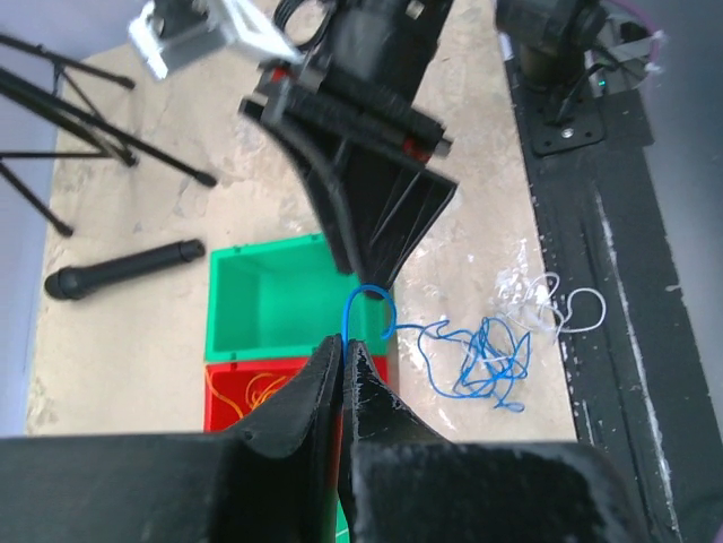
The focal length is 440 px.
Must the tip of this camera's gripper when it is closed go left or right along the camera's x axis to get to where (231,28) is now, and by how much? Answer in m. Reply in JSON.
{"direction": "left", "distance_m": 0.051}

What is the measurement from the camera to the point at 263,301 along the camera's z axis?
0.530 metres

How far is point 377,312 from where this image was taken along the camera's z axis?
0.452 meters

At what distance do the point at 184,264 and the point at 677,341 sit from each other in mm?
555

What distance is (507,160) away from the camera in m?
0.482

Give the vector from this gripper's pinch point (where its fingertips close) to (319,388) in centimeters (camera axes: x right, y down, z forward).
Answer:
(-0.3, 0.0, -5.2)

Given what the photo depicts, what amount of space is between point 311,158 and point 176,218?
0.460 m

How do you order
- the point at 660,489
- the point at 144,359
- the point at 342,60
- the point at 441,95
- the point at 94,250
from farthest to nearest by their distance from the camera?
1. the point at 94,250
2. the point at 144,359
3. the point at 441,95
4. the point at 660,489
5. the point at 342,60

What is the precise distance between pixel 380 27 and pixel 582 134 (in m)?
0.331

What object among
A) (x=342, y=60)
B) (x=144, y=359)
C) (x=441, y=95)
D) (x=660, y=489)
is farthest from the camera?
(x=144, y=359)

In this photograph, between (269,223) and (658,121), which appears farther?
(269,223)

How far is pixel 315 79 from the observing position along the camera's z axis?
0.604 ft

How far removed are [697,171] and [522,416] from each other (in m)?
0.288

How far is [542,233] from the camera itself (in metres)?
0.452

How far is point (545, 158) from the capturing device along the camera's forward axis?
0.467m

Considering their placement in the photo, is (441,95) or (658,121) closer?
(658,121)

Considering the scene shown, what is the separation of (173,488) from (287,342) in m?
0.489

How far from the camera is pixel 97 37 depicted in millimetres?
735

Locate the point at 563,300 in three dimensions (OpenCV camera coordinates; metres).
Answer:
(0.191, 0.025, 0.432)

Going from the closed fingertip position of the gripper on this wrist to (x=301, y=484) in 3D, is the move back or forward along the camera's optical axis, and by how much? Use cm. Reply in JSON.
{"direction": "back", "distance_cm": 10.0}

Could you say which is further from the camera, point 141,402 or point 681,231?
point 141,402

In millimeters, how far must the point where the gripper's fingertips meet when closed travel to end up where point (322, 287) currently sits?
367

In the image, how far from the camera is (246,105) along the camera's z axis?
0.237 meters

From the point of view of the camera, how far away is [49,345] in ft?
2.040

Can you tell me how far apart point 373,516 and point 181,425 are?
573mm

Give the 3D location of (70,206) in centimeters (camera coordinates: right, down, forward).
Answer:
(-46.1, -10.6, 67.3)

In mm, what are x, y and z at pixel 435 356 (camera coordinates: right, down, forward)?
(69, 85, 458)
